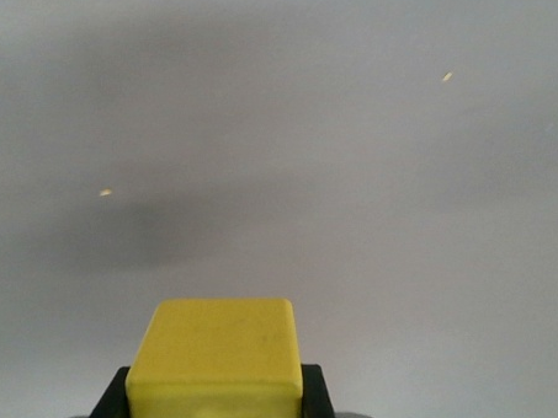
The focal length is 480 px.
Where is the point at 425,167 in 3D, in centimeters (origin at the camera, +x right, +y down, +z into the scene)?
(10.2, -2.9, 33.8)

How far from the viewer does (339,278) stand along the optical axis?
377mm

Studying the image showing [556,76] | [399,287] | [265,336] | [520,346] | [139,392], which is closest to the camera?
[139,392]

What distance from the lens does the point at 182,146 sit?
0.325 meters

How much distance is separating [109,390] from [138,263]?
0.778 ft

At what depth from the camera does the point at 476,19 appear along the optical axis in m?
0.296

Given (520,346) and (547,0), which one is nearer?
(547,0)

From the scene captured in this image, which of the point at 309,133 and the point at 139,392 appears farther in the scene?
the point at 309,133

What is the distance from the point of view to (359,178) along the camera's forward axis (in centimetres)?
33.9

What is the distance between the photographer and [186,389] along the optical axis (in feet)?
0.426

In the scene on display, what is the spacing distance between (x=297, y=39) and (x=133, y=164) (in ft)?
0.454

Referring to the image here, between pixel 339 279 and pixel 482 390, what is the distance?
184mm

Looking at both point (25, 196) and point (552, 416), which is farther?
point (552, 416)

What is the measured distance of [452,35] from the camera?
0.982 ft

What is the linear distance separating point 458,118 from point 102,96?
0.236 metres

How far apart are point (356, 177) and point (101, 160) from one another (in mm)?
179

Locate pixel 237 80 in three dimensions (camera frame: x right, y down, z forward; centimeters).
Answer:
(-2.7, -8.3, 30.7)

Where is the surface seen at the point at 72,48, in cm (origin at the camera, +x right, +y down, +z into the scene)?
(-13.1, -10.2, 29.3)

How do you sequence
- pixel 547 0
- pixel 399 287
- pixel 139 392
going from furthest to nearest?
pixel 399 287 > pixel 547 0 > pixel 139 392

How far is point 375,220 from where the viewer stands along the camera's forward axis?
35.5cm

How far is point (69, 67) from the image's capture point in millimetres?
298

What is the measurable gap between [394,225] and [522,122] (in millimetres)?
109

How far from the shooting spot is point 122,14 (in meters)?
0.286
